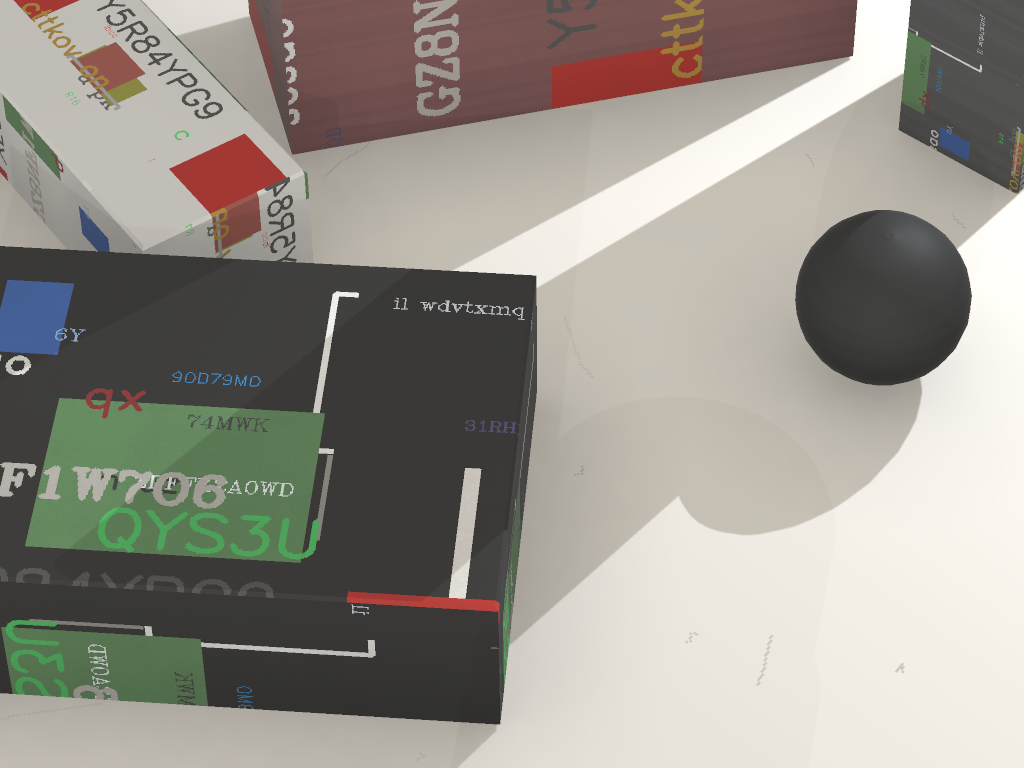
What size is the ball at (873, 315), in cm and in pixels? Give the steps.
Physical size ≈ 4.2 cm
Endpoints: (844, 375), (922, 219)
Apparent size = sqrt((922 - 844)^2 + (375 - 219)^2) = 174 px
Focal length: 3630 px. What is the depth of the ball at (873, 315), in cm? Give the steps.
Depth = focal length * physical size / apparent size = 3630 * 4.2 / 174 = 87.6 cm
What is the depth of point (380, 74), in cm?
94.1
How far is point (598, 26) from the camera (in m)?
0.947
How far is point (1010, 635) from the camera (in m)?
0.842
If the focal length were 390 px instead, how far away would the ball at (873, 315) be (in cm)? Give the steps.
Depth = focal length * physical size / apparent size = 390 * 4.2 / 174 = 9.4 cm
